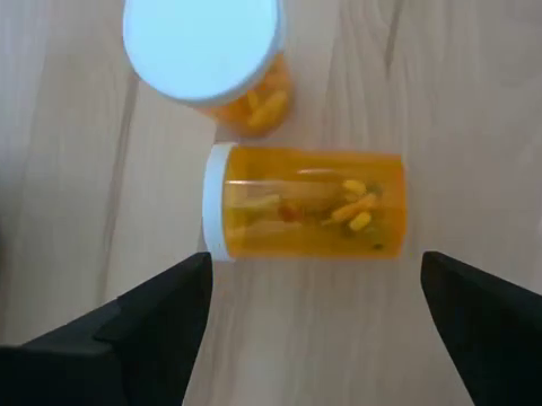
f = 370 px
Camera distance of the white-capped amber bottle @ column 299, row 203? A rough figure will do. 12 centimeters
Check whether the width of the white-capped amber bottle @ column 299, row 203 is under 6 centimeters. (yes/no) yes
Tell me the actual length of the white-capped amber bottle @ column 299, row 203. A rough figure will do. 7 centimeters
